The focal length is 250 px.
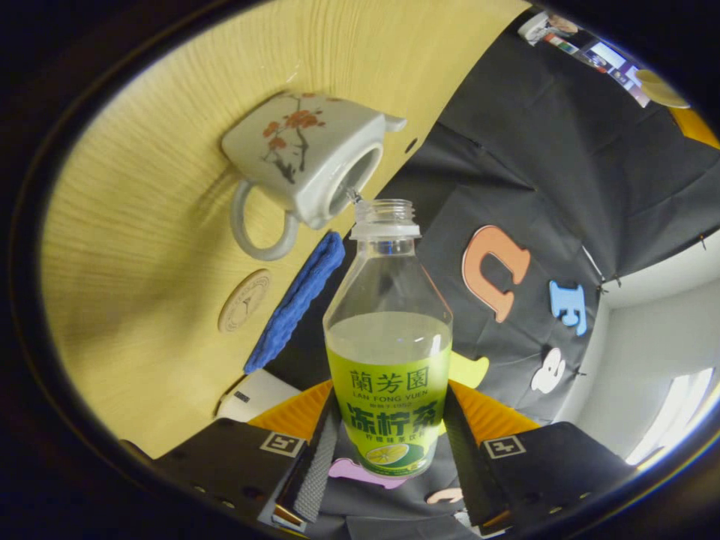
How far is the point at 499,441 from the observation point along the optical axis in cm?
5.4

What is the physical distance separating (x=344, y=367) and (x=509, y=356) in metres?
0.898

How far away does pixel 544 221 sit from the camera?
2.922 ft

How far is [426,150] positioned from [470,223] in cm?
37.3

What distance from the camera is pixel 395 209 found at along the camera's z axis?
0.344ft

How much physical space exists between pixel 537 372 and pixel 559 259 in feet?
2.074

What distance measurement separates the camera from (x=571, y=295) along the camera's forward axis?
878 mm

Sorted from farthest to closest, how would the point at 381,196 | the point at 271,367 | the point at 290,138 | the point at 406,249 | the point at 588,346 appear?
the point at 588,346
the point at 381,196
the point at 271,367
the point at 406,249
the point at 290,138

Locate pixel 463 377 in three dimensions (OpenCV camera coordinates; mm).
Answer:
(327, 405, 666)

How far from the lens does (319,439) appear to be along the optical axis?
74 mm

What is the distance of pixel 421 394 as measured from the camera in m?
0.092

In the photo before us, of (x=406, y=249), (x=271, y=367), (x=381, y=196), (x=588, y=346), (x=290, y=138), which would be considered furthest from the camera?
(x=588, y=346)

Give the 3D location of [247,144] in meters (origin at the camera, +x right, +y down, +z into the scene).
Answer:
(-0.055, -0.065, 0.088)

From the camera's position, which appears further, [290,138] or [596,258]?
[596,258]

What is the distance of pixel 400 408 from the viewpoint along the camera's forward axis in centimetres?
9.2

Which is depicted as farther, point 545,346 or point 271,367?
point 545,346

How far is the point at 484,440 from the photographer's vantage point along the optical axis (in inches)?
2.32

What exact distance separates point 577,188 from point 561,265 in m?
0.457

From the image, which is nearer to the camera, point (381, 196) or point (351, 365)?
point (351, 365)

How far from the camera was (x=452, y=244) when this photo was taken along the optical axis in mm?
755

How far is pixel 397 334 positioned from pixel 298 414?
2.62 inches

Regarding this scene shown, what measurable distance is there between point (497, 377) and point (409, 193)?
819mm

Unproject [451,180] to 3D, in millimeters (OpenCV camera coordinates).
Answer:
(335, -390, 806)
